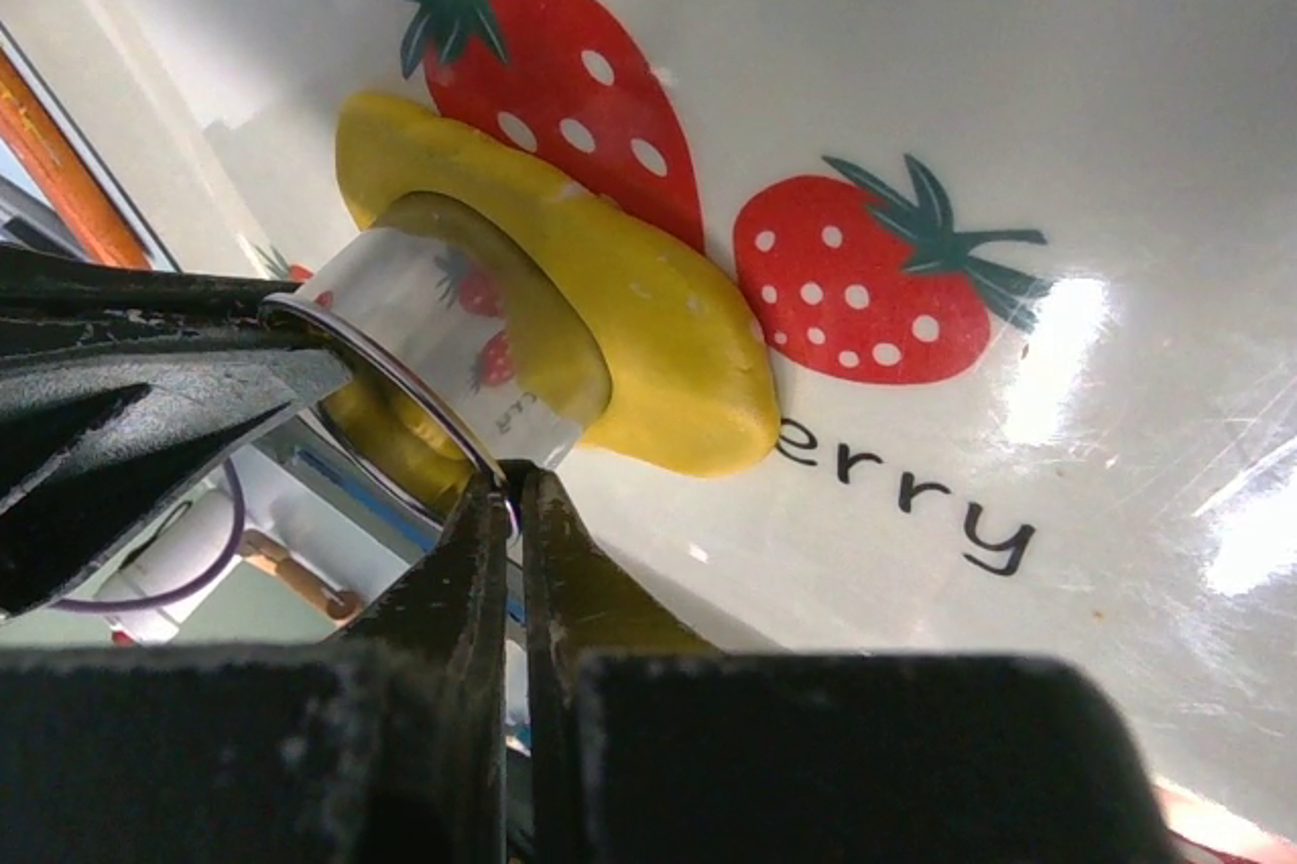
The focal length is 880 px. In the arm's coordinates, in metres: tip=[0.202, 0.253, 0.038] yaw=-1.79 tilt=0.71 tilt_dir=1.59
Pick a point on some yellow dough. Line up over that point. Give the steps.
Yellow dough: pixel (692, 411)
Where the gripper would land: (576, 419)
Gap right in the image ≈ 0.017 m
Gap up in the image ≈ 0.015 m
Image right, in the arm's axes = (cos(yaw), sin(yaw)) = (cos(-1.79), sin(-1.79)) = (-0.217, -0.976)
Image up, in the arm's axes = (-sin(yaw), cos(yaw)) = (0.976, -0.217)
Move = gap right × image right + gap up × image up = 0.017 × (-0.217, -0.976) + 0.015 × (0.976, -0.217) = (0.011, -0.020) m
Goal = tip + move = (0.202, 0.253) + (0.011, -0.020) = (0.213, 0.233) m
Distance to move = √(0.011² + (-0.020)²) = 0.023 m
Lined up before the move (within 0.02 m)? 0.023 ≥ 0.02, so no
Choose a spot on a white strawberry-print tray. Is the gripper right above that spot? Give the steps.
White strawberry-print tray: pixel (986, 110)
Where the gripper would land: (576, 419)
Gap right in the image ≈ 0.032 m
Gap up in the image ≈ 0.084 m
Image right, in the arm's axes = (cos(yaw), sin(yaw)) = (cos(-1.79), sin(-1.79)) = (-0.217, -0.976)
Image up, in the arm's axes = (-sin(yaw), cos(yaw)) = (0.976, -0.217)
Move = gap right × image right + gap up × image up = 0.032 × (-0.217, -0.976) + 0.084 × (0.976, -0.217) = (0.075, -0.049) m
Goal = tip + move = (0.202, 0.253) + (0.075, -0.049) = (0.277, 0.204) m
Distance to move = √(0.075² + (-0.049)²) = 0.090 m
Lined up (within 0.02 m)? 0.090 ≥ 0.02, so no
